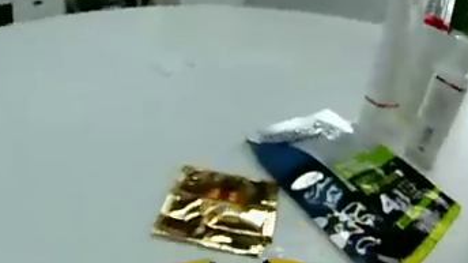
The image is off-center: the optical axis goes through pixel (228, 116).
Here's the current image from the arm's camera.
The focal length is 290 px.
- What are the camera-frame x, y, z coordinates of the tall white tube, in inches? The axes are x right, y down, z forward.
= (5.6, -2.5, 8.8)
